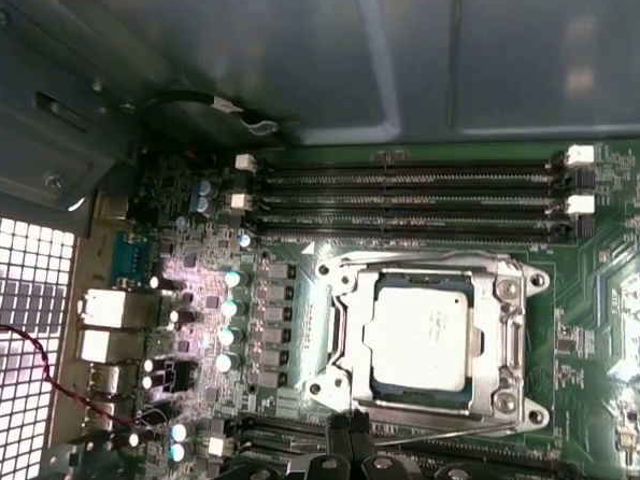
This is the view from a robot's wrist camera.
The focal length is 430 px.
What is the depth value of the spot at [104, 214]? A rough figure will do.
22 cm

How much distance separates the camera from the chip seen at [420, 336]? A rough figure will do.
18 cm

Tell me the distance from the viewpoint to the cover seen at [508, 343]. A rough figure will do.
17 cm

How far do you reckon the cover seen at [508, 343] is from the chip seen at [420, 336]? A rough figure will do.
4 cm

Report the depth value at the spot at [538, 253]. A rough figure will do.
18 cm

